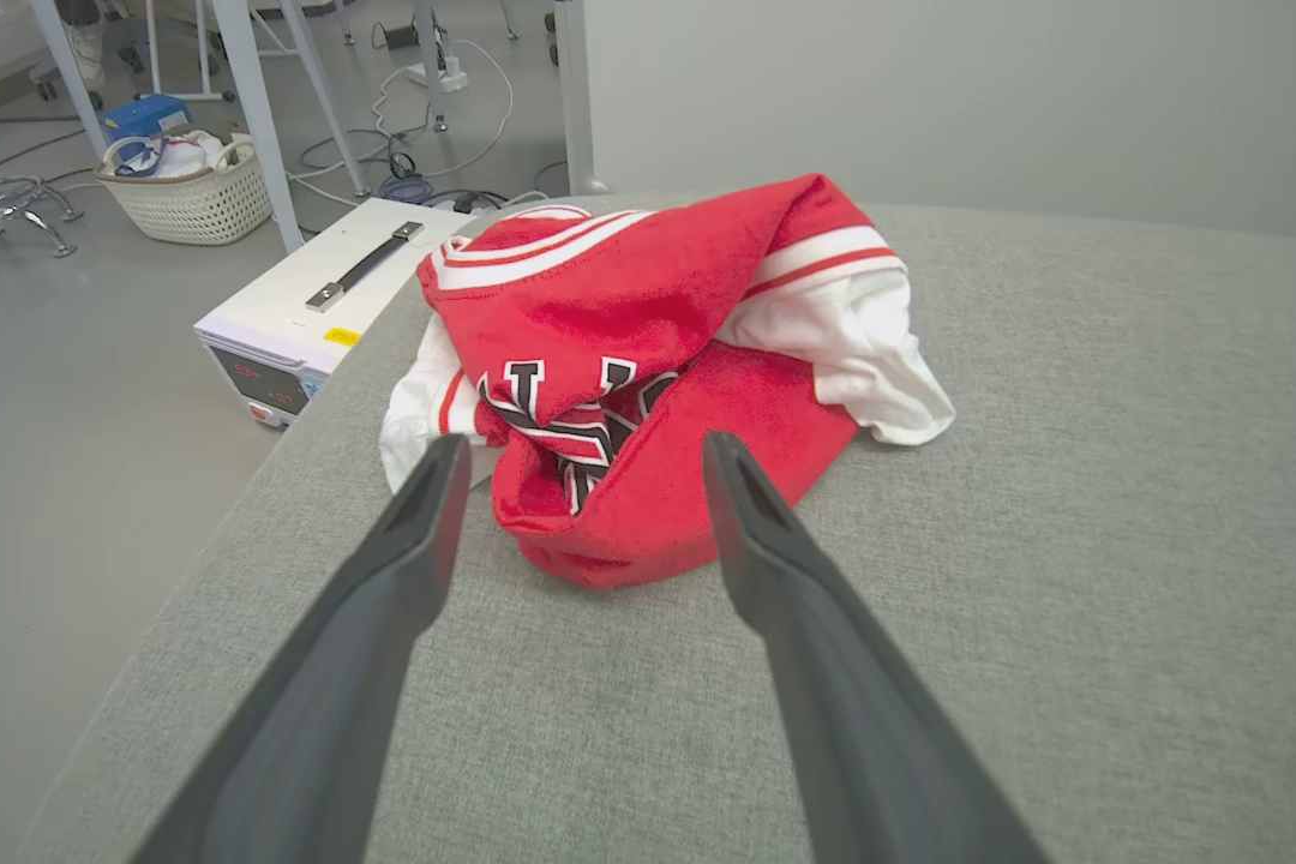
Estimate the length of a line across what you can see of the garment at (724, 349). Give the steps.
Physical size ≈ 21.9 cm
Opposite edges: (383, 466), (909, 286)
Size in the image = √((909 - 383)² + (466 - 286)²) = 556 px
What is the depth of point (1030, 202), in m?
0.547
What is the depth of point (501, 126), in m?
1.492
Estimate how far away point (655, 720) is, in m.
0.175
